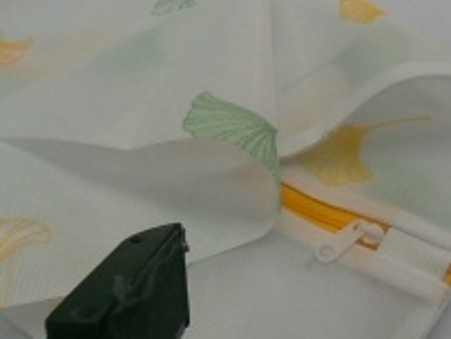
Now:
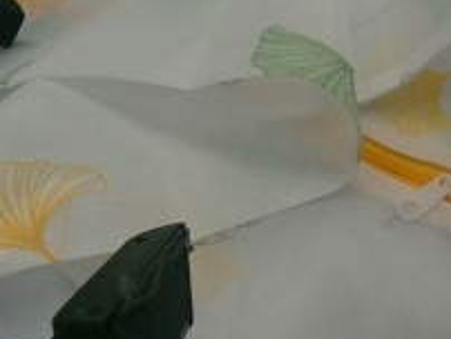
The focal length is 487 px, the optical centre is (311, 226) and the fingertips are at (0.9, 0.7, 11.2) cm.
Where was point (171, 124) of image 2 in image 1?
[110, 179]
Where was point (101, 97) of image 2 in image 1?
[47, 156]
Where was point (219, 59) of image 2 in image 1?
[155, 123]
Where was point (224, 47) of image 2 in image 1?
[159, 112]
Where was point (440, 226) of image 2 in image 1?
[353, 266]
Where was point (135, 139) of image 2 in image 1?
[76, 194]
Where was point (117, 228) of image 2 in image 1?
[58, 276]
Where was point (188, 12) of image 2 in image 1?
[128, 79]
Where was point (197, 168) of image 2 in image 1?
[135, 219]
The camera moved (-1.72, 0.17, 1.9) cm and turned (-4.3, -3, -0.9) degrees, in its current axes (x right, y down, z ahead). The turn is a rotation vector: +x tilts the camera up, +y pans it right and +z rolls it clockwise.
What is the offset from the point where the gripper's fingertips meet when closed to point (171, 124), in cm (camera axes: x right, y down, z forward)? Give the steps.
In image 1: (110, 179)
Lens distortion: small
Corrected for the turn = (110, 179) rotated by (4.3, 3, 0.9) degrees = (138, 140)
Shift in x = 138 − 171 = -33 px
Pixels from centre = 138 − 311 = -173 px
Depth = (focal length × move right − pixels from centre × move ahead) ÷ shift = (487 × (-1.72) − (-173) × 1.9) ÷ (-33) = (-837.64 − (-328.7)) ÷ (-33) = -508.94 ÷ (-33) = 15.4 cm
Right of the camera = (x − centre x) × depth ÷ focal length = (171 − 311) × 15.4 ÷ 487 = -4.4 cm
Down from the camera = (y − centre y) × depth ÷ focal length = (124 − 226) × 15.4 ÷ 487 = -3.2 cm
Offset = (right, down, depth) − fingertips = (-4.4, -3.2, 15.4) − (0.9, 0.7, 11.2) = (-5.3, -3.9, 4.2) cm
Between the fingers? no
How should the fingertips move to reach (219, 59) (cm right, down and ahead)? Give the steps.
In image 1: (155, 123)
Lens distortion: small
Corrected for the turn = (155, 123) rotated by (4.3, 3, 0.9) degrees = (182, 84)
Shift in x = 182 − 219 = -37 px
Pixels from centre = 182 − 311 = -129 px
Depth = (focal length × move right − pixels from centre × move ahead) ÷ shift = (487 × (-1.72) − (-129) × 1.9) ÷ (-37) = (-837.64 − (-245.1)) ÷ (-37) = -592.54 ÷ (-37) = 16.0 cm
Right of the camera = (x − centre x) × depth ÷ focal length = (219 − 311) × 16.0 ÷ 487 = -3.0 cm
Down from the camera = (y − centre y) × depth ÷ focal length = (59 − 226) × 16.0 ÷ 487 = -5.5 cm
Offset = (right, down, depth) − fingertips = (-3.0, -5.5, 16.0) − (0.9, 0.7, 11.2) = (-3.9, -6.2, 4.8) cm
Between the fingers? no
